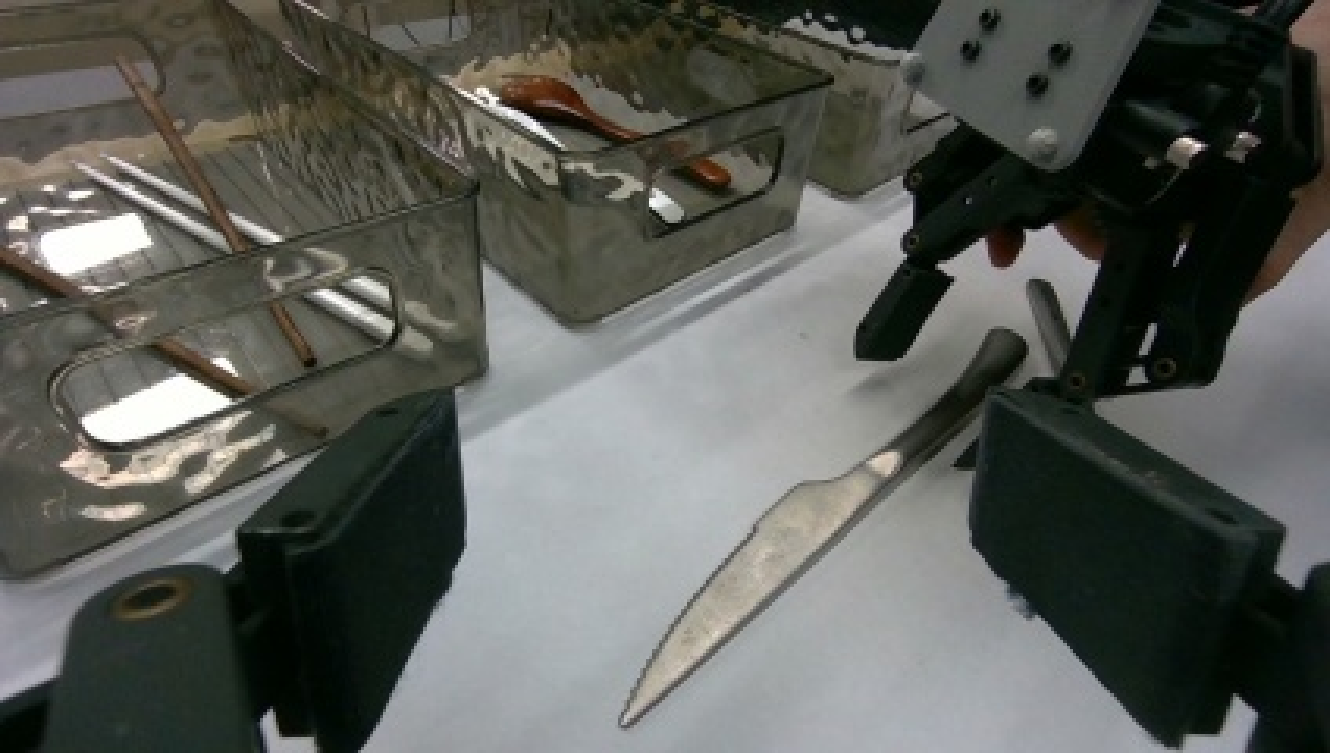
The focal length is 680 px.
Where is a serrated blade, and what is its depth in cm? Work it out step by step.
Pixel: (820, 509)
Endpoints: (786, 493), (833, 544)
Size in pixels = √((833 − 786)² + (544 − 493)²) = 69 px
Real size ≈ 2.2 cm
Distance from the camera = focal length × real size ÷ size in pixels = 680 × 2.2 ÷ 69 = 21.7 cm
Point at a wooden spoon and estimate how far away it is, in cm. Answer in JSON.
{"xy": [537, 95], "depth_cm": 42.5}
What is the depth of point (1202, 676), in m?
0.06
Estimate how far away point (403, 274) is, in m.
0.20
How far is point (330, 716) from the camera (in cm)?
6.7
